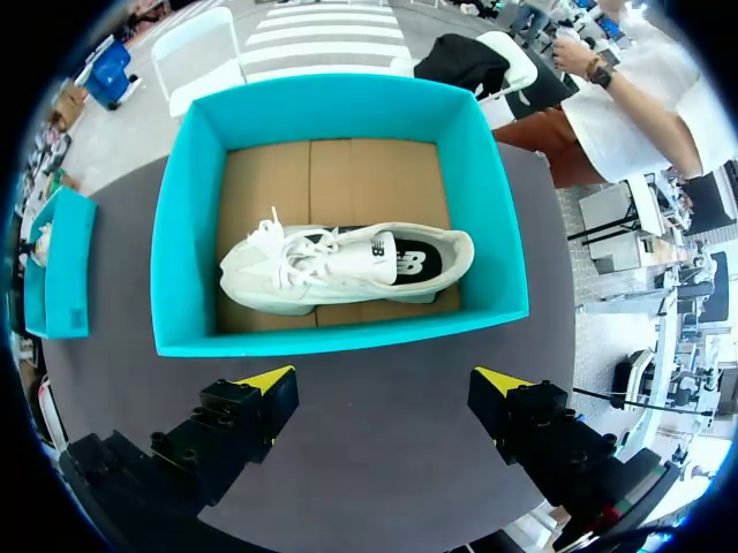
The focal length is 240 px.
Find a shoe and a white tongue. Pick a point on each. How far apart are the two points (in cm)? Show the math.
Shoe: at (288, 270), depth ≈ 22.2 cm
White tongue: at (370, 258), depth ≈ 22.6 cm
Offset across the image ≈ 8.0 cm
Depth offset = 22.6 - 22.2 = 0.4 cm
Straight-line distance = sqrt(offset across the image^2 + depth offset^2) = sqrt(8.0^2 + 0.4^2) = 8.0 cm
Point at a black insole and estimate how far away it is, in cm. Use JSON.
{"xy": [419, 259], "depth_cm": 27.6}
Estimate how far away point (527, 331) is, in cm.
38.1
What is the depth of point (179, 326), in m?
0.18
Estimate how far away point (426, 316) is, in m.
0.31
